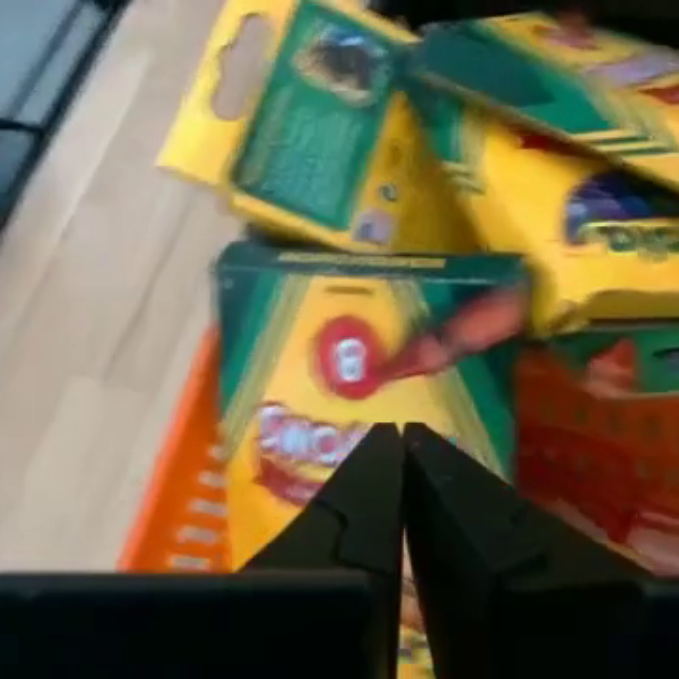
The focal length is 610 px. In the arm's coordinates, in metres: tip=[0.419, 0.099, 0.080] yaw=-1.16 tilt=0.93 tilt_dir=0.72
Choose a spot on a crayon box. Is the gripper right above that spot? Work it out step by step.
Crayon box: at (355, 385)
Spot straight below the gripper: (480, 532)
Offset right in the picture ≈ -0.007 m
Offset up in the picture ≈ 0.013 m
Picture right, in the arm's axes = (cos(yaw), sin(yaw)) = (cos(-1.16), sin(-1.16)) = (0.399, -0.917)
Picture up, in the arm's axes = (-sin(yaw), cos(yaw)) = (0.917, 0.399)
Move = offset right * picture right + offset up * picture up = -0.007 * (0.399, -0.917) + 0.013 * (0.917, 0.399) = (0.009, 0.012) m
Target = tip + move = (0.419, 0.099) + (0.009, 0.012) = (0.428, 0.111) m
Distance to move = sqrt(0.009^2 + 0.012^2) = 0.015 m
Lined up (within 0.02 m)? 0.015 < 0.02, so yes
